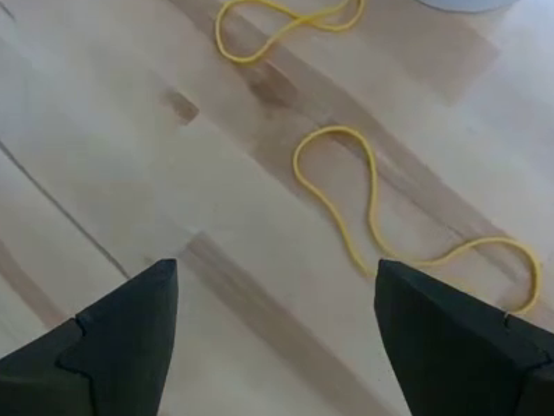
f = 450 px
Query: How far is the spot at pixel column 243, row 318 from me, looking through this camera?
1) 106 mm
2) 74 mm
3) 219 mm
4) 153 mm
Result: 3
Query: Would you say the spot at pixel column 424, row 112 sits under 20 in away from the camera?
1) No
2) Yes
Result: 2
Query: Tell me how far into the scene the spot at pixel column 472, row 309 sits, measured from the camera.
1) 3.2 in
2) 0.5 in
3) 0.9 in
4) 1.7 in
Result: 1
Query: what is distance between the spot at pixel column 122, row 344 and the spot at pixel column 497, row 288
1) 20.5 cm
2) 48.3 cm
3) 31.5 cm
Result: 1
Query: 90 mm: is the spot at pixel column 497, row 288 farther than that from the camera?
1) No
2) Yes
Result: 2
